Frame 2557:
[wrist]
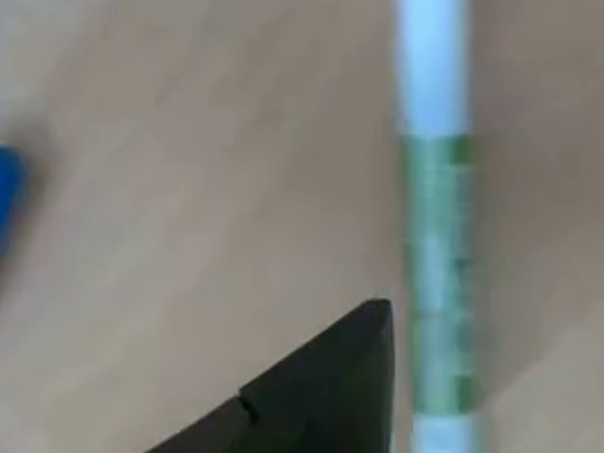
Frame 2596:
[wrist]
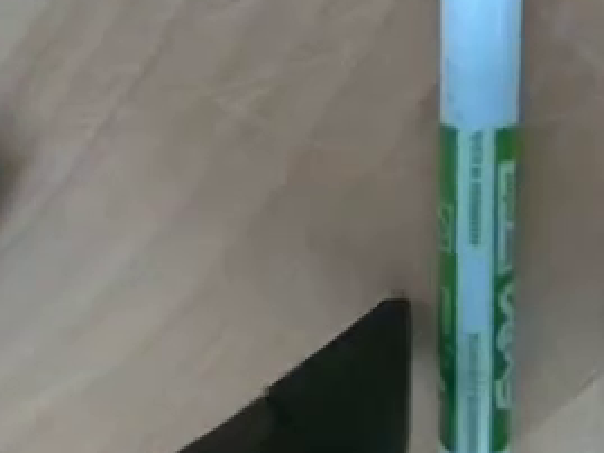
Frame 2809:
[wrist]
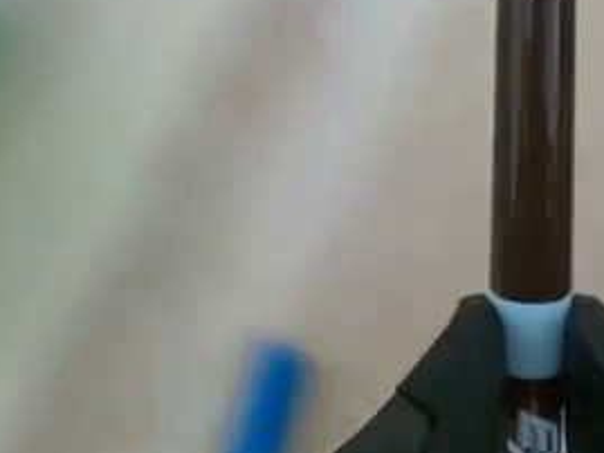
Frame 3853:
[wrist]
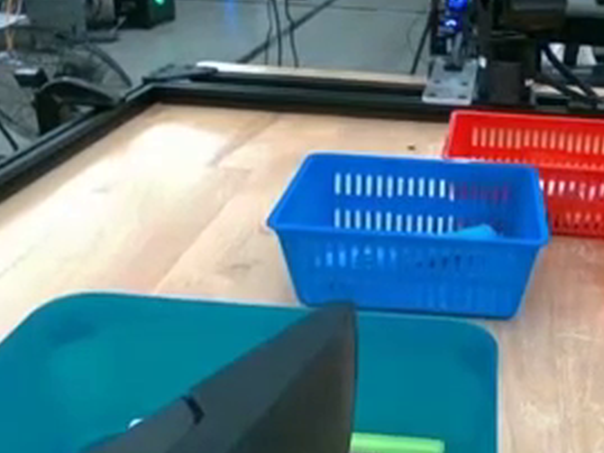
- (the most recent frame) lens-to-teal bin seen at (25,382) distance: 32.0 centimeters
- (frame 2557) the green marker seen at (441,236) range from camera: 11.5 centimeters
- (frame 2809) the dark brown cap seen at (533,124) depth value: 8.5 centimeters
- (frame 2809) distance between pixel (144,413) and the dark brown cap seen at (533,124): 12.7 centimeters
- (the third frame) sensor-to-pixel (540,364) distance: 9.1 centimeters
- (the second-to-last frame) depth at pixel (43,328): 18.7 centimeters
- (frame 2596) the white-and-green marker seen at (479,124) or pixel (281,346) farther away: pixel (281,346)
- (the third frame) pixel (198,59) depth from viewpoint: 19.0 centimeters
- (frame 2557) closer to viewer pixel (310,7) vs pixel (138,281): pixel (310,7)
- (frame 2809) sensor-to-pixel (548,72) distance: 8.3 centimeters
